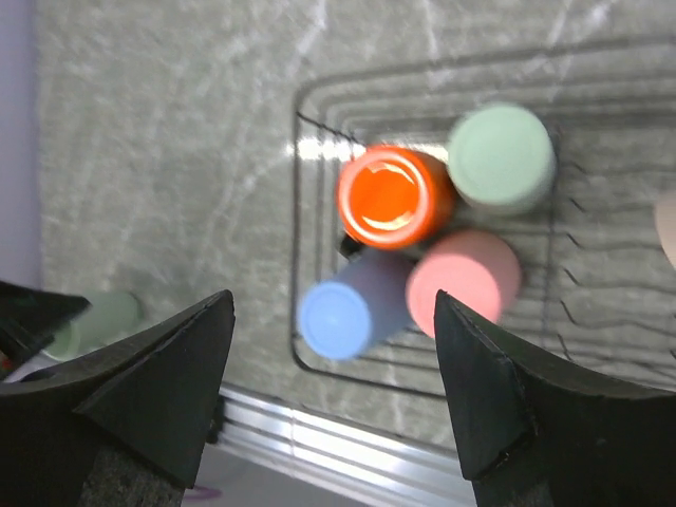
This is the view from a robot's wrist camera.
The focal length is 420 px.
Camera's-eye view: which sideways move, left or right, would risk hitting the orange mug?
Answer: right
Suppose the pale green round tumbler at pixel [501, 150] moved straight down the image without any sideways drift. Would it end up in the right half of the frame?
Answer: yes
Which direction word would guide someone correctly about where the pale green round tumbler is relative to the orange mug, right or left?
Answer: right
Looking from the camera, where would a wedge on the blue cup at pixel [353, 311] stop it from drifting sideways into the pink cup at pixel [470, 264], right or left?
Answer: right
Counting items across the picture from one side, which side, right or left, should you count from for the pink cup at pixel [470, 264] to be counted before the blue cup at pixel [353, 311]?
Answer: right
